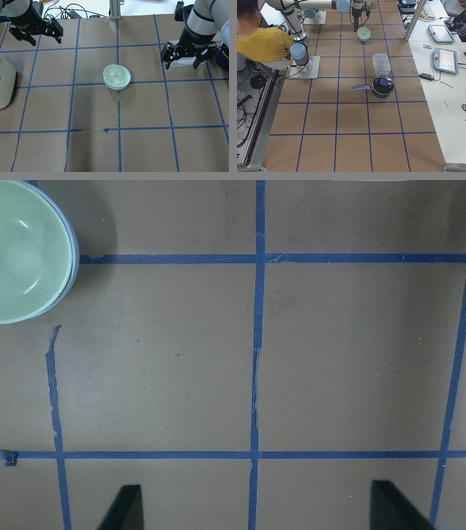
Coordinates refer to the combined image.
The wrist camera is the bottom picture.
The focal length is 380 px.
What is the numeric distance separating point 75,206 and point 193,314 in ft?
0.570

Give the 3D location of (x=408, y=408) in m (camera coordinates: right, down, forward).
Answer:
(0.215, 0.066, 0.465)

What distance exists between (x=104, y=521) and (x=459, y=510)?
0.535m

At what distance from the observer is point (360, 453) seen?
478 mm

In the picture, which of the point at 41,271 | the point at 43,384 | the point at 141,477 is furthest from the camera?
the point at 141,477

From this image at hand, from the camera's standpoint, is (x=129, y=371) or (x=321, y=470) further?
(x=321, y=470)

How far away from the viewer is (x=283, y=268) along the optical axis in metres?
0.425

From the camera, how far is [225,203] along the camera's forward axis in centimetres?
40.8

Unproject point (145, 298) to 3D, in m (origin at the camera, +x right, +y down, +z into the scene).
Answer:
(-0.100, -0.065, 0.430)

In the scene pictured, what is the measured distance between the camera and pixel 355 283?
0.429m

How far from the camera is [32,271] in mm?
408

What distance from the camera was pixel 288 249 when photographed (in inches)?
16.54

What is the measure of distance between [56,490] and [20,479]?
47 mm

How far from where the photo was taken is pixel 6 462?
471 millimetres

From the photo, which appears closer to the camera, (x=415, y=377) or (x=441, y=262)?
(x=441, y=262)

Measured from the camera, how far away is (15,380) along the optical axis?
449mm

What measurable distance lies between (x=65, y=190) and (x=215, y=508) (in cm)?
42.2
